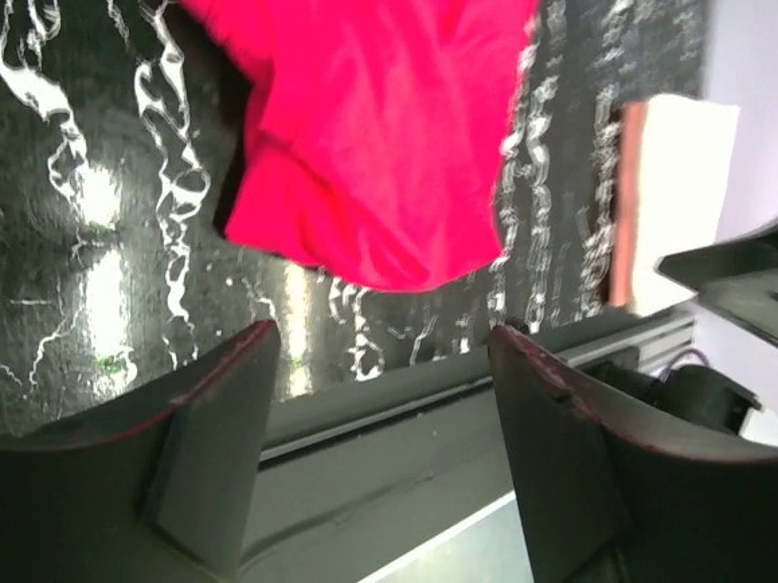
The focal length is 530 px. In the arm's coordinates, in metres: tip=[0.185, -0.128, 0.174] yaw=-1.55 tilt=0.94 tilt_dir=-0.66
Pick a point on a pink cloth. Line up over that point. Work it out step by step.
Pink cloth: at (378, 49)
Where the gripper would land: (172, 253)
Error right in the picture ≈ 0.108 m
Error up in the picture ≈ 0.113 m
Picture right, in the arm's axes = (cos(yaw), sin(yaw)) = (cos(-1.55), sin(-1.55)) = (0.021, -1.000)
Picture up, in the arm's axes = (-sin(yaw), cos(yaw)) = (1.000, 0.021)
Move = error right * picture right + error up * picture up = 0.108 * (0.021, -1.000) + 0.113 * (1.000, 0.021) = (0.115, -0.106) m
New position = tip + move = (0.185, -0.128) + (0.115, -0.106) = (0.300, -0.234) m
Length of the move = sqrt(0.115^2 + (-0.106)^2) = 0.156 m
Lined up before the move (within 0.02 m)? 0.156 >= 0.02, so no
